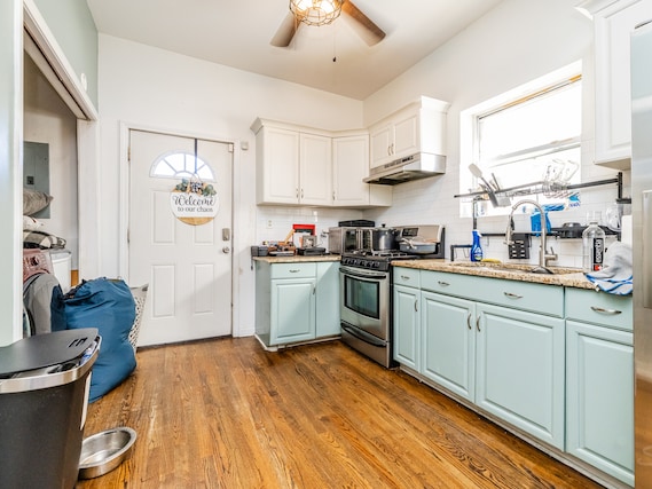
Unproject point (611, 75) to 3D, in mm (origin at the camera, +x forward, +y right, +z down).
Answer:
(1577, 1451, -861)

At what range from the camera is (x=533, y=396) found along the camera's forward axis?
1589 millimetres

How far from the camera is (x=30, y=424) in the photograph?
952 mm

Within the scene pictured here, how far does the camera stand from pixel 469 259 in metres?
2.75

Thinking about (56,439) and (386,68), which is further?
(386,68)

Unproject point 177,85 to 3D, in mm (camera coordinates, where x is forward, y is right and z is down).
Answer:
(3406, -1522, -1633)

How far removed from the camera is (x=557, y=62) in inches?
84.1

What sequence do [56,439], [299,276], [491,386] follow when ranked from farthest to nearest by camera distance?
[299,276] → [491,386] → [56,439]

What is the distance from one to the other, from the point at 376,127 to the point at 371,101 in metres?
0.92

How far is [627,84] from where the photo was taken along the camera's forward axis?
4.97ft

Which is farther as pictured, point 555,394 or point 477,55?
point 477,55

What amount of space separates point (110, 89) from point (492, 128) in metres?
3.53

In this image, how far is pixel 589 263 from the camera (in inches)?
71.2

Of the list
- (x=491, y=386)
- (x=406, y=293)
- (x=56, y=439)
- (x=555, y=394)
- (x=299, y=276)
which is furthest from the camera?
(x=299, y=276)

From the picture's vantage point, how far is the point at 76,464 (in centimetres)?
120

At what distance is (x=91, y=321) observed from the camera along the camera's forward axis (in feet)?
7.26

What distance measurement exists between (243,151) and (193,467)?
2.97 metres

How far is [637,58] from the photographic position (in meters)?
1.15

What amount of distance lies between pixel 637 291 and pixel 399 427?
133 centimetres

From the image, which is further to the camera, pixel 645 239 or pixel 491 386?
pixel 491 386

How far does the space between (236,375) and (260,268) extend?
1128 millimetres

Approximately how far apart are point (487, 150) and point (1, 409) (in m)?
3.29

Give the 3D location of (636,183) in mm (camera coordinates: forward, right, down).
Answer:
(1139, 1145, -223)
